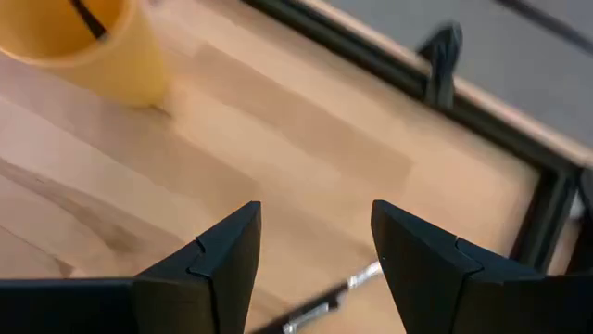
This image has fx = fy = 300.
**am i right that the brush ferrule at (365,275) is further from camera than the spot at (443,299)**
yep

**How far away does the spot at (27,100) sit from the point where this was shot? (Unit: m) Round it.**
about 0.25 metres

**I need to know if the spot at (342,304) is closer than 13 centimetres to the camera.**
nope

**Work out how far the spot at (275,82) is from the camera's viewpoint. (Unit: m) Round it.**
about 0.27 metres

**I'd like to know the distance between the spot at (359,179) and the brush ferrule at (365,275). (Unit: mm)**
about 81 millimetres

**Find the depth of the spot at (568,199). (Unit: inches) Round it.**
about 10 inches

